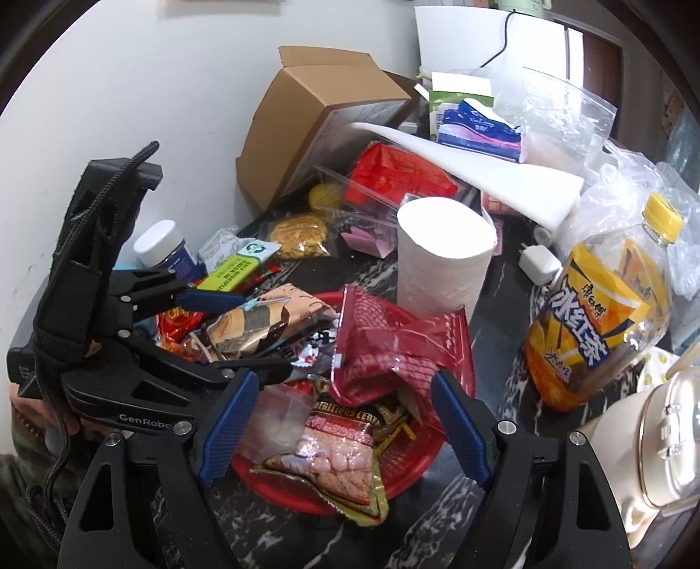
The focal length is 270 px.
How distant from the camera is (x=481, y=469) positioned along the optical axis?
61 millimetres

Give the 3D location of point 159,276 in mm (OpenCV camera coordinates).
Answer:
(-141, -17, 170)

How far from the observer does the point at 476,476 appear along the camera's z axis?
0.205ft

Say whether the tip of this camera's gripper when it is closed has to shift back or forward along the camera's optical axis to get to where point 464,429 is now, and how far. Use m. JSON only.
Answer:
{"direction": "back", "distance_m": 0.051}

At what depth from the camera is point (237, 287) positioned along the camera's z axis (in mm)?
319

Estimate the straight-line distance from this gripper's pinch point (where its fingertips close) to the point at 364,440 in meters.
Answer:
0.041

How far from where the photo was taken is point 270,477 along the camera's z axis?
0.473 feet

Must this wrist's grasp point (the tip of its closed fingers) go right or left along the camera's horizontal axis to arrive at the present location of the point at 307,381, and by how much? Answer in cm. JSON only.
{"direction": "left", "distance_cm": 2.8}

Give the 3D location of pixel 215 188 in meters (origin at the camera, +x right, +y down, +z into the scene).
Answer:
(-0.216, -0.185, 0.388)

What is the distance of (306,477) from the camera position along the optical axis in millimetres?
123

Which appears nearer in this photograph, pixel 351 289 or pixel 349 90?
pixel 351 289

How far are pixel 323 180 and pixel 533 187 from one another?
286 mm

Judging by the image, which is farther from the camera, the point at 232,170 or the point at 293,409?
the point at 232,170

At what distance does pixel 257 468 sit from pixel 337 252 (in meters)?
0.286

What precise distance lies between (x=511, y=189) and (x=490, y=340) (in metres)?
0.155

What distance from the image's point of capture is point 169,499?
1.67 inches

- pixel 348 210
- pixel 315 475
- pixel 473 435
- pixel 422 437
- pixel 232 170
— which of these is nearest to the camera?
pixel 473 435

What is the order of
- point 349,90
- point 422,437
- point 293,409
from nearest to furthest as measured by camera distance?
1. point 422,437
2. point 293,409
3. point 349,90

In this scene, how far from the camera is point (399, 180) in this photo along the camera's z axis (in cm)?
31.7

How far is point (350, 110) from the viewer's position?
0.912 ft

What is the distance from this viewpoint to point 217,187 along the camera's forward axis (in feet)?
1.280

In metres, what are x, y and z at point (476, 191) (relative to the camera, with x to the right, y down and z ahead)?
(0.185, -0.150, 0.324)

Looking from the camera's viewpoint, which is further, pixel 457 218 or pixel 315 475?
pixel 457 218

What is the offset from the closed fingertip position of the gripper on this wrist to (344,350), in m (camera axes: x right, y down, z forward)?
(-0.001, -0.006, 0.031)

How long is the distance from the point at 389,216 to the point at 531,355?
9.09 inches

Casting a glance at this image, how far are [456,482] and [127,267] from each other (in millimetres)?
439

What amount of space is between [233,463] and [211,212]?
391 millimetres
